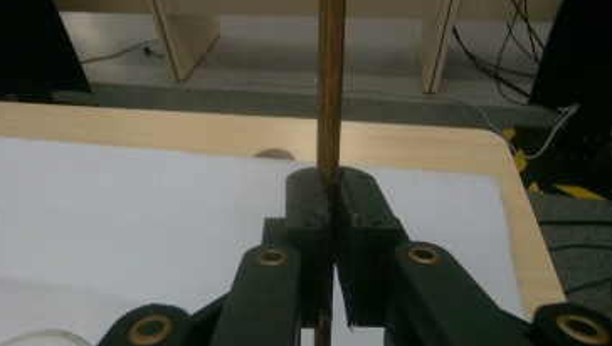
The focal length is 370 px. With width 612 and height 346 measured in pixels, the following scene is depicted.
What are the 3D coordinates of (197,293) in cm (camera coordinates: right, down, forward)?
(-8.0, 8.8, 26.5)

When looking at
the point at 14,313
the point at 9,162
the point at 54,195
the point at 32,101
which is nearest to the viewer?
the point at 14,313

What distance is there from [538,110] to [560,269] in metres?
0.763

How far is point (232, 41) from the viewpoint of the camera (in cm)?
213.4

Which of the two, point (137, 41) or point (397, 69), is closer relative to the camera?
point (397, 69)

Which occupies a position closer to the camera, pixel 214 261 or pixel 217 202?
pixel 214 261

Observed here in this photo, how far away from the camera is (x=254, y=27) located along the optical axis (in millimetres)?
2261

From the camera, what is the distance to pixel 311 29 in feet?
7.304

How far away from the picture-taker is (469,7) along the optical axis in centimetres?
139.3

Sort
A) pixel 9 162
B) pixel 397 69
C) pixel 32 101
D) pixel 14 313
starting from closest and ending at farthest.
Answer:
1. pixel 14 313
2. pixel 9 162
3. pixel 32 101
4. pixel 397 69

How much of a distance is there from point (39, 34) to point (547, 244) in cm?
184.8

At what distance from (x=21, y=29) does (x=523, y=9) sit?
70.58 inches

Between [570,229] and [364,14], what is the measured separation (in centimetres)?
105.9

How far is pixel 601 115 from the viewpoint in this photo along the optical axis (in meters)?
1.143

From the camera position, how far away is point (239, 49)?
6.769 feet

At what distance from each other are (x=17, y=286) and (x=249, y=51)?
1.927 metres

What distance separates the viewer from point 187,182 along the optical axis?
0.350 meters

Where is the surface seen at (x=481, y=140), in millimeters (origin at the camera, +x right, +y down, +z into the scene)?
(195, -37, 412)

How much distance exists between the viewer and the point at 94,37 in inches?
88.64

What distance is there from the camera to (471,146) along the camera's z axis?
1.328 ft

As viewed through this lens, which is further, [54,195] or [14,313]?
[54,195]

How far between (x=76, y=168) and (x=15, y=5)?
4.118 feet

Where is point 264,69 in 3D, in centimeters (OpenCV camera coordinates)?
(-21.4, -53.4, 188.5)
